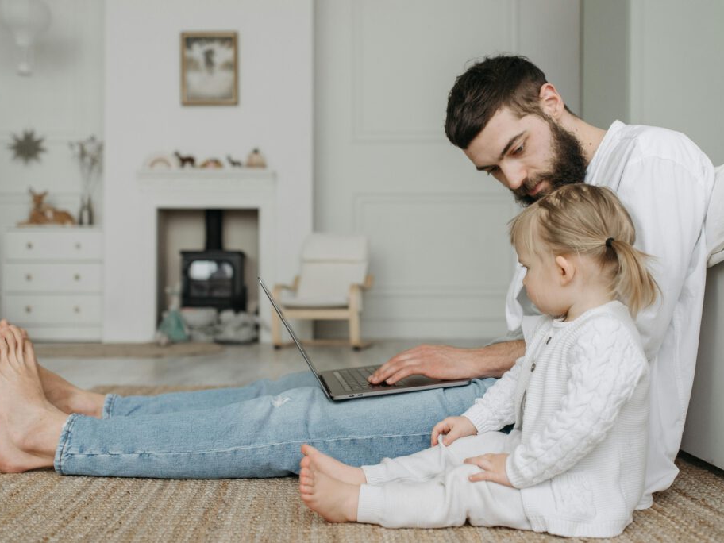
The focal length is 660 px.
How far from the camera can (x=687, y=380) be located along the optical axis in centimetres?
117

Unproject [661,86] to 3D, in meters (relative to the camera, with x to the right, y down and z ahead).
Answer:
(1.62, -1.00, 3.62)

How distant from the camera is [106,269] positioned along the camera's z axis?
4.52 meters

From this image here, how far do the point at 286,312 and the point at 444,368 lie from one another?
2882 mm

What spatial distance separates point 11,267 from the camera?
442 cm

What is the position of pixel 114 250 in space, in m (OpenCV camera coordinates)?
(-1.71, -0.15, 4.53)

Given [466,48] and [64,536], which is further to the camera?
[466,48]

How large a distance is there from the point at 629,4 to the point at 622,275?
3208mm

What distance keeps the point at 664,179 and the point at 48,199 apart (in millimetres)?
4704

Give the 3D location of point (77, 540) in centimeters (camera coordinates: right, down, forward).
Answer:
(-42, 39, 96)

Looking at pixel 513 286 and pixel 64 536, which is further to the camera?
pixel 513 286

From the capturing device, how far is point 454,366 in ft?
4.27

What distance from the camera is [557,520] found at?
3.20ft

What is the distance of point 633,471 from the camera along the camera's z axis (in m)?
1.00

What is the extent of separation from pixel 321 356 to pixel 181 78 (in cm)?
230

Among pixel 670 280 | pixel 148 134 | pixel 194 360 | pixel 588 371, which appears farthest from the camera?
pixel 148 134

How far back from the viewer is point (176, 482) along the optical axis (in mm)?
1237

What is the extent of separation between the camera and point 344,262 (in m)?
4.40

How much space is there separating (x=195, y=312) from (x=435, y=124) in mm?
2227

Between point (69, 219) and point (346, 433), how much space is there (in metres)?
4.04

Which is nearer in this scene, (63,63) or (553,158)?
(553,158)

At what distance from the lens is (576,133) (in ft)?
4.43

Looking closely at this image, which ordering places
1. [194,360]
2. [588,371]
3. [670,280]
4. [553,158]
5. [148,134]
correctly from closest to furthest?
1. [588,371]
2. [670,280]
3. [553,158]
4. [194,360]
5. [148,134]
